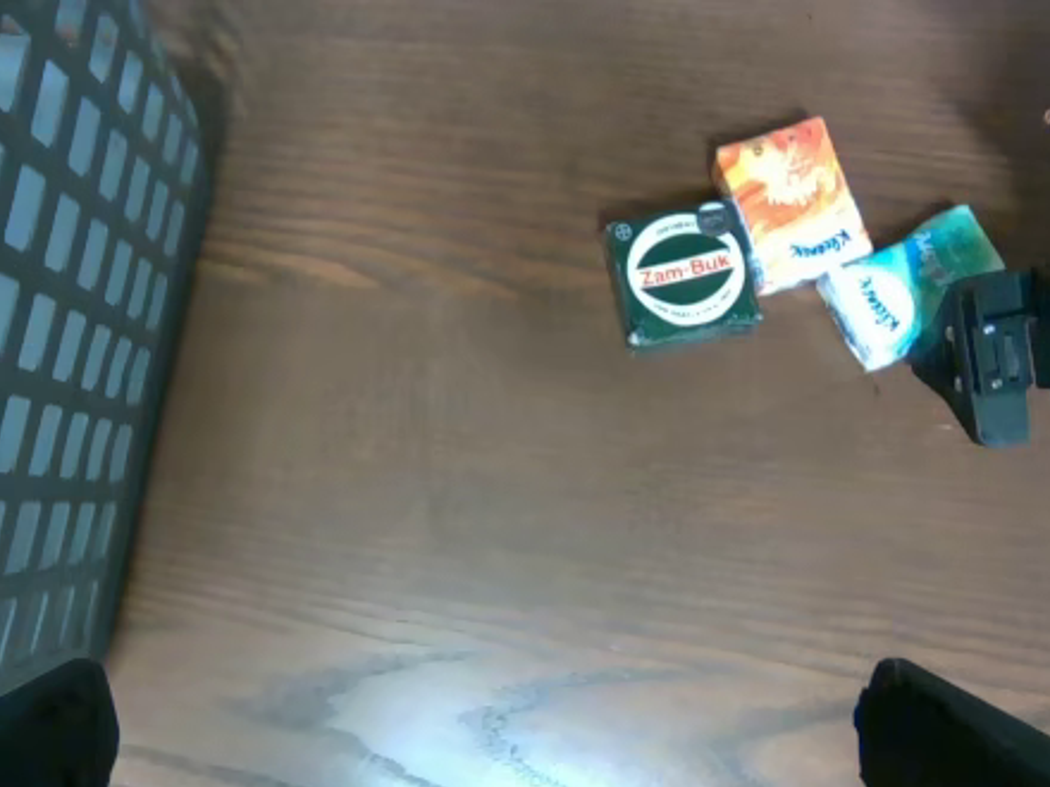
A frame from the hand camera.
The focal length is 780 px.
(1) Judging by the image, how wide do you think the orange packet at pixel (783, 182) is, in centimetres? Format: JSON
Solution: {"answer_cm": 5.1}
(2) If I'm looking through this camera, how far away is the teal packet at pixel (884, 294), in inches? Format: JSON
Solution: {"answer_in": 14.0}
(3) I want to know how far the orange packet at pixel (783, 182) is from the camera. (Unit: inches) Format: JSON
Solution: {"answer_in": 14.6}
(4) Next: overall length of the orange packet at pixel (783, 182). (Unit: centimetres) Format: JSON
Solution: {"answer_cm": 7.2}
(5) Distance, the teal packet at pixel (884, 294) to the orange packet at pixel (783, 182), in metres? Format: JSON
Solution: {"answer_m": 0.071}
